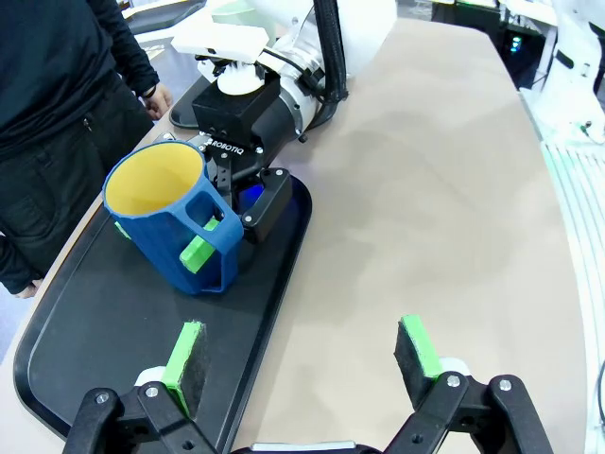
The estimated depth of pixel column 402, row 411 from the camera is 233 mm.
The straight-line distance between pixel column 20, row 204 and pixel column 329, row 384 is 489 mm.
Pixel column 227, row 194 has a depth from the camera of 256 mm.
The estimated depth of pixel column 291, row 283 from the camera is 313 mm.
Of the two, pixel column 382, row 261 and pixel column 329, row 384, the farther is pixel column 382, row 261.
